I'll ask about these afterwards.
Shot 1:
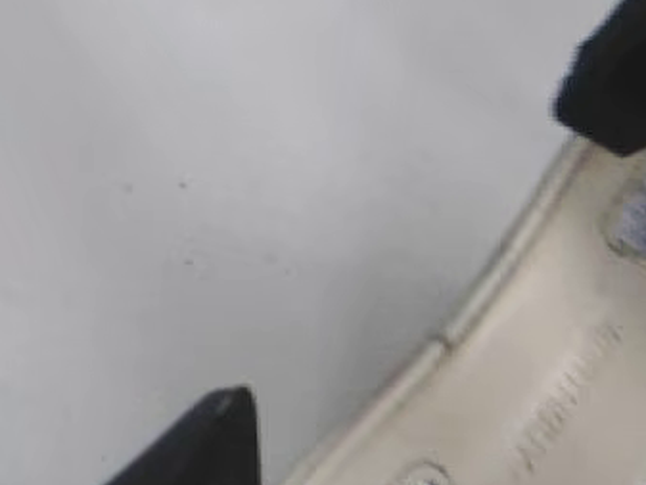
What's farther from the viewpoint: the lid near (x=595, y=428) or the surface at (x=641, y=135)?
lid near (x=595, y=428)

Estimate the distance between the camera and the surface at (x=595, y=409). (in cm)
20.0

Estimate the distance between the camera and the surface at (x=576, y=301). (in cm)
20.6

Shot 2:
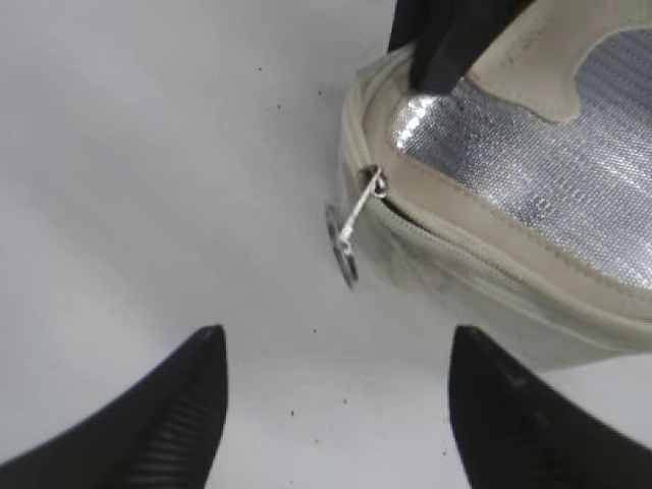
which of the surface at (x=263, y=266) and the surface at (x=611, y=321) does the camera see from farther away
surface at (x=263, y=266)

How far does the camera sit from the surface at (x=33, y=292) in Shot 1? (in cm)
34.5

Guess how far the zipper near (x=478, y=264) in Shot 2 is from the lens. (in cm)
15.6

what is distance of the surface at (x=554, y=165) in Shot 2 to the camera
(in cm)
16.8

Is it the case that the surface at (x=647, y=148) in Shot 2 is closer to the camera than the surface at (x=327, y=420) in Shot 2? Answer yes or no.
yes

